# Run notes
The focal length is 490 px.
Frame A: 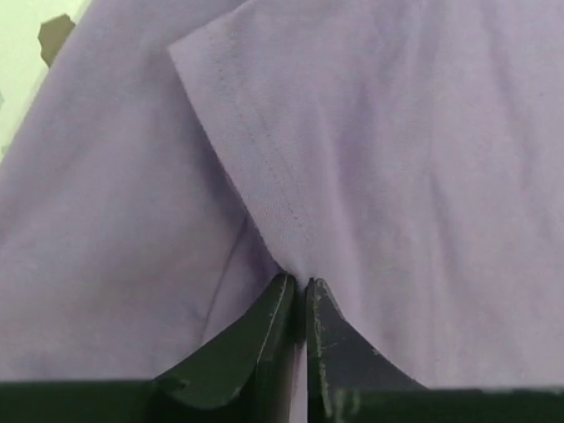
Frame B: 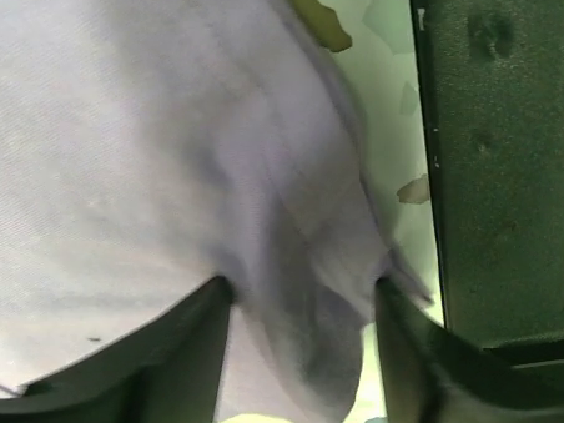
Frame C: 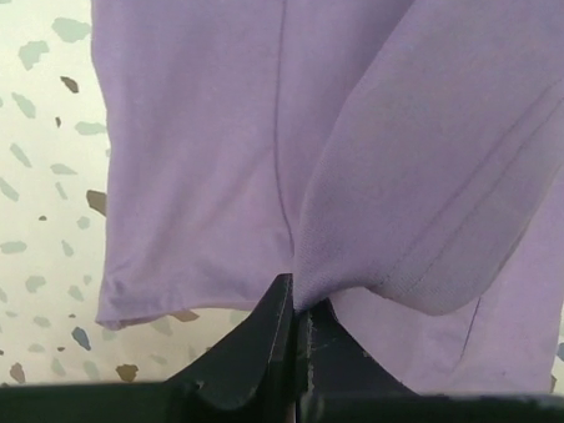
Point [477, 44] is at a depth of 174 mm.
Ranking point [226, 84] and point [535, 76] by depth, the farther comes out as point [226, 84].
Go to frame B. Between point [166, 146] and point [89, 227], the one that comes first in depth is point [166, 146].
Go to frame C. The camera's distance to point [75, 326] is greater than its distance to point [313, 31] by 124 mm.
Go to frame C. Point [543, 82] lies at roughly 186 mm from the camera.
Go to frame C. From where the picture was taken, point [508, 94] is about 185 mm away.
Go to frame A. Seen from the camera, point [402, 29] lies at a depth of 173 mm.
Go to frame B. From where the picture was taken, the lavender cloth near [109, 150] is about 120 mm away.
